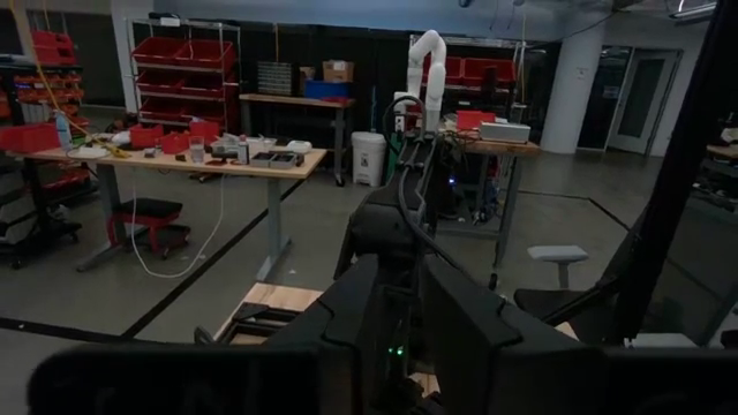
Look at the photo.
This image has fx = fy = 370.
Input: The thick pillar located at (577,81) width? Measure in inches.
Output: about 21.4 inches
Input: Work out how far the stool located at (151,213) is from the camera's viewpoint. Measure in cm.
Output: about 279.0 centimeters
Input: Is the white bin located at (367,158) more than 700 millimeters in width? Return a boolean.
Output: false
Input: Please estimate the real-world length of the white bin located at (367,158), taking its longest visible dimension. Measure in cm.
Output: about 67.5 centimeters
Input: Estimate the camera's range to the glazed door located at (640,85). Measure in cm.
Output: about 567.0 centimeters
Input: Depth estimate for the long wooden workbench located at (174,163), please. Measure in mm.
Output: about 2255 millimeters
